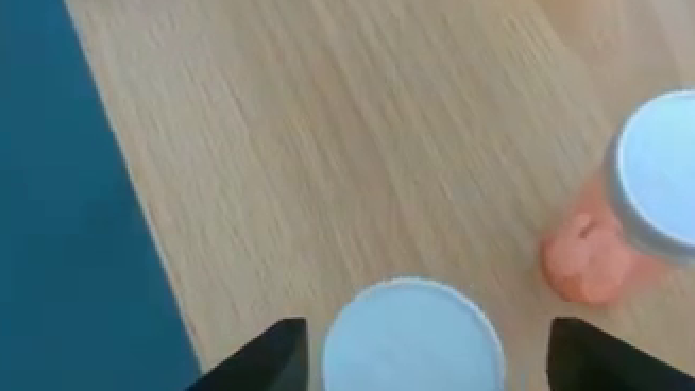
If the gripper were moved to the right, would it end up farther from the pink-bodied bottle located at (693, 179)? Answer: no
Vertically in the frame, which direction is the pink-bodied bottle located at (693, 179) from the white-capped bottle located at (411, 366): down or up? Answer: up
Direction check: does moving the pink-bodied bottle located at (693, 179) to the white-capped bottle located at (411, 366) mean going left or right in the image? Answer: left
